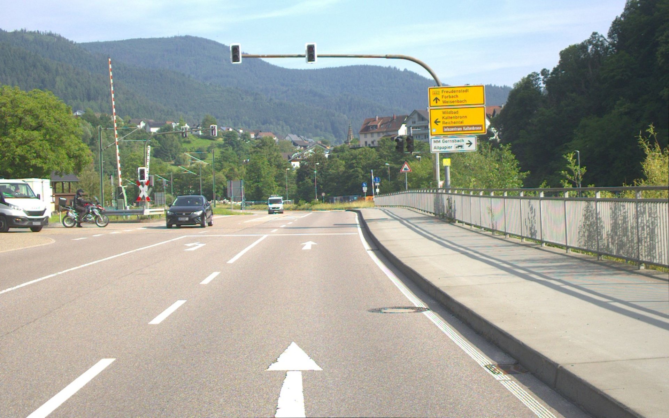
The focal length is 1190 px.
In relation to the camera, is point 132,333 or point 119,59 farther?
point 119,59

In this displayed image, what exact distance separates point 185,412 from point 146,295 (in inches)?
390

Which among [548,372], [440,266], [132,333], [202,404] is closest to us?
[202,404]

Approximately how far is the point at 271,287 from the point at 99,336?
7.22m

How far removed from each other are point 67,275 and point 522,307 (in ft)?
37.7

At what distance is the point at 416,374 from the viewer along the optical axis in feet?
33.5

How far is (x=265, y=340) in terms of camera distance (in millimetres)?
12351

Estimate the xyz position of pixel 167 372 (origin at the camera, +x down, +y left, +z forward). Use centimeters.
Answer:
(144, 143, 1031)

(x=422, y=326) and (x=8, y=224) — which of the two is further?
(x=8, y=224)

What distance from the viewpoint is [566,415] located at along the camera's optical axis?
8187mm

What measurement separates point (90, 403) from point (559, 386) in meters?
3.52

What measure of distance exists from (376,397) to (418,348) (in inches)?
113

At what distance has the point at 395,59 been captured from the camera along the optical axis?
47031 mm

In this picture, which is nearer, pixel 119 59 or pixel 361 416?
pixel 361 416

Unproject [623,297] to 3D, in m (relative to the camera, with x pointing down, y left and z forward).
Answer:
(1.10, -3.50, 14.35)

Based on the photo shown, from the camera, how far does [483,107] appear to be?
46713mm

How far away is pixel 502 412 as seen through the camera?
27.8 feet

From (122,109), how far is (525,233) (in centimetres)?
4153

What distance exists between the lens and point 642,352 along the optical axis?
988 centimetres

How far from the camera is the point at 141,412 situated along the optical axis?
838 centimetres

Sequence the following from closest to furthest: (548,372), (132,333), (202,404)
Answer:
(202,404) < (548,372) < (132,333)

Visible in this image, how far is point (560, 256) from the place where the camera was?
22561 mm

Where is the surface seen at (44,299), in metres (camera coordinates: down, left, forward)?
(1.38, 4.23, 17.58)
